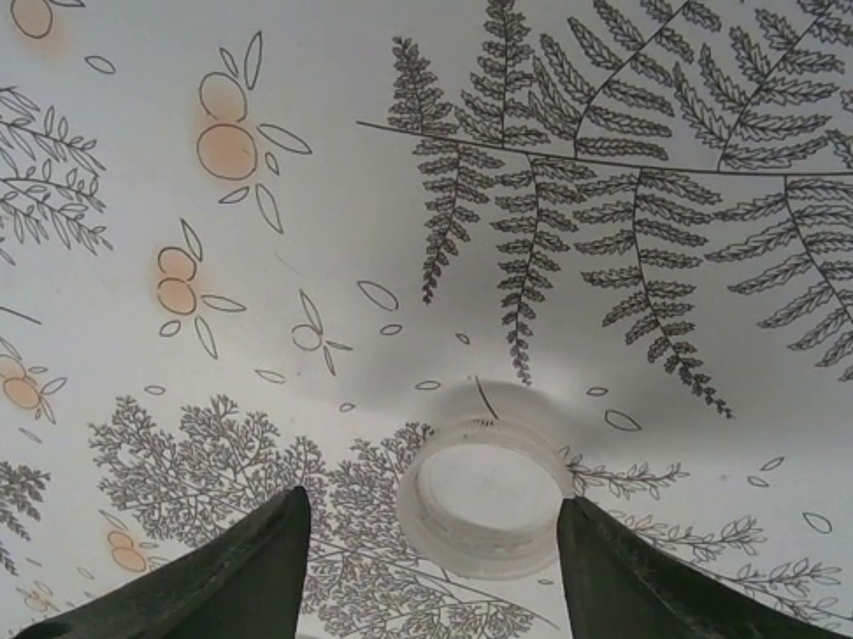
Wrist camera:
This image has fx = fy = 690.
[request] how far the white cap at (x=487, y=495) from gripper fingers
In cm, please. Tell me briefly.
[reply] The separation between the fingertips and the white cap at (x=487, y=495) measures 2.3 centimetres.
